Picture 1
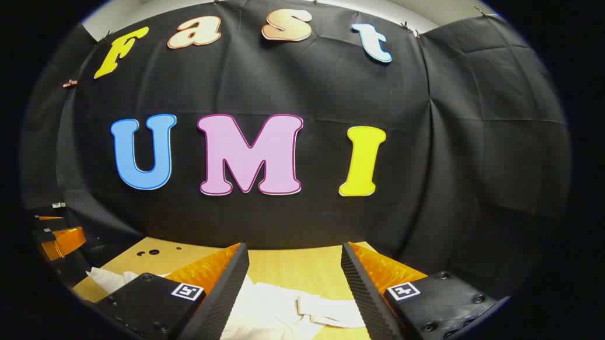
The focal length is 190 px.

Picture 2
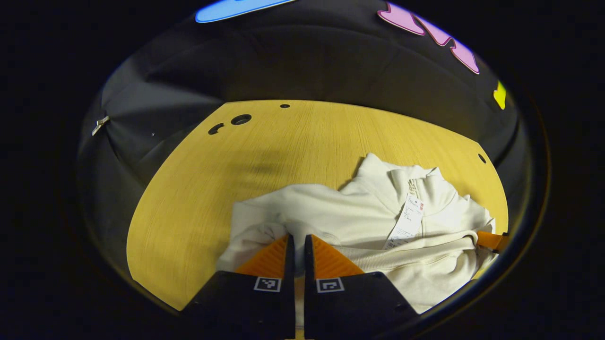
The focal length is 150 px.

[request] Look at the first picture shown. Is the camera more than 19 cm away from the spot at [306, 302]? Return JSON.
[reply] {"value": true}
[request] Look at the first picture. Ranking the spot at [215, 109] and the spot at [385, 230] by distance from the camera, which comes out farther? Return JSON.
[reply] {"value": "spot at [385, 230]"}
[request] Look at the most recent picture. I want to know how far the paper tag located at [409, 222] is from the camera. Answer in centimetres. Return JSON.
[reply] {"value_cm": 16.4}
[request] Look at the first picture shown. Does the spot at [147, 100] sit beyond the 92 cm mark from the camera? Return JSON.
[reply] {"value": false}
